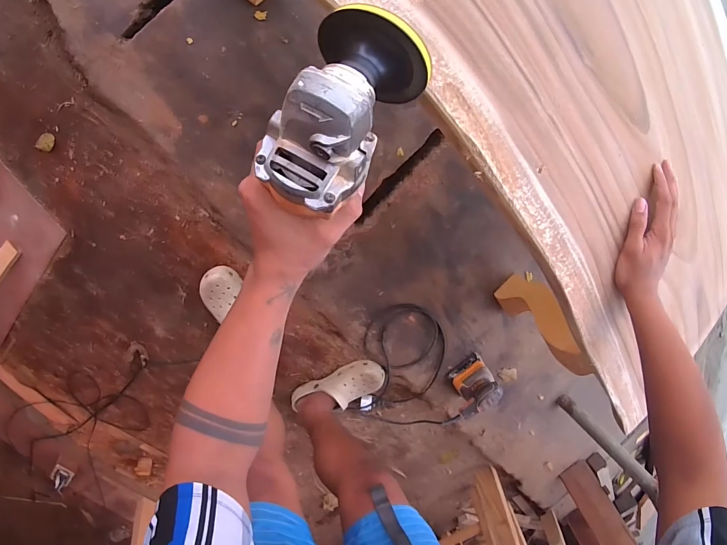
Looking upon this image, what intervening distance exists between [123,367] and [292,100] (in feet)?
3.28

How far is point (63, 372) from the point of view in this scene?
897 mm

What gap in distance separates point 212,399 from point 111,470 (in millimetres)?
1143

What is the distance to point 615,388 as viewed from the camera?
483mm

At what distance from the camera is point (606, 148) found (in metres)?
0.32

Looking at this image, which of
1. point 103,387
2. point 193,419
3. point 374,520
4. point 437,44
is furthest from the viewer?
point 103,387

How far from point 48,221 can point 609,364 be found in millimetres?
1119

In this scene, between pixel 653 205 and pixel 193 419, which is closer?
pixel 193 419

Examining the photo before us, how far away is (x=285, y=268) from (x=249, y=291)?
0.133 feet

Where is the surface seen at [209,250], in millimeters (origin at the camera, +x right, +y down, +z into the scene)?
(-326, -45, 798)

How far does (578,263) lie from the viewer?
361mm

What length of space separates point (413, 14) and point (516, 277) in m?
0.80

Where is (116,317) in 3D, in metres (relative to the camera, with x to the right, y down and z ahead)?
(-0.625, 0.125, 0.863)

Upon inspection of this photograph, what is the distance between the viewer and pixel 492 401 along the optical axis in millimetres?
937

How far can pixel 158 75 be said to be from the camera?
0.59m

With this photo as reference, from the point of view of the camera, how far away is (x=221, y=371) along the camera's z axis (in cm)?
31.6

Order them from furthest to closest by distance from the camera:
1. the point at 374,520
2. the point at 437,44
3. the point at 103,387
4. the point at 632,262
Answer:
the point at 103,387 > the point at 374,520 > the point at 632,262 > the point at 437,44

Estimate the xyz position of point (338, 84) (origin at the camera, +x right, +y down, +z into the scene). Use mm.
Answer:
(-14, -108, 209)

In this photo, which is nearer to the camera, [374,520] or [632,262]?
[632,262]

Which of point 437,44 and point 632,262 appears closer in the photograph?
point 437,44

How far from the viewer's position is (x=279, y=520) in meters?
0.46

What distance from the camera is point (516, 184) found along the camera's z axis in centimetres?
31.0

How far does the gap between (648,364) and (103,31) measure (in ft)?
3.20
